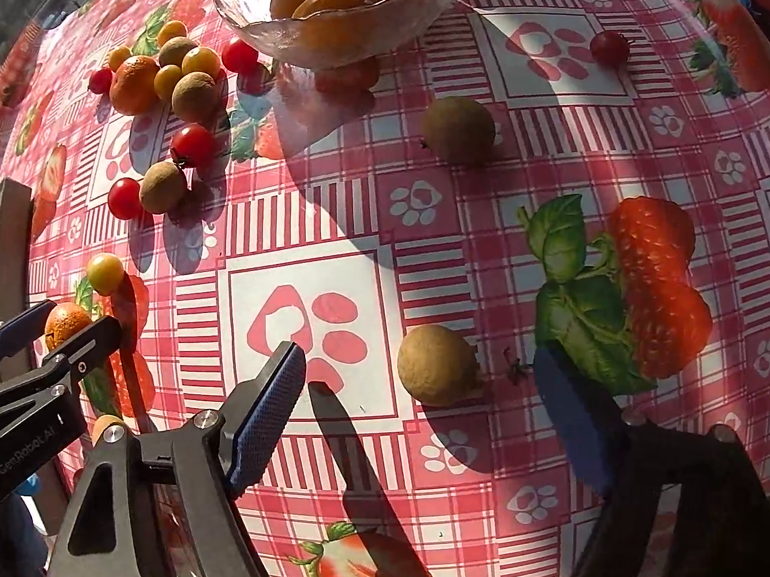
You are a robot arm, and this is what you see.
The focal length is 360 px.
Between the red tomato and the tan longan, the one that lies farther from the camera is the red tomato.
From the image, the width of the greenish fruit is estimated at 0.026 metres.
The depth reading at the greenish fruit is 0.118 metres.
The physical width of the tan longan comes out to 0.025 metres.
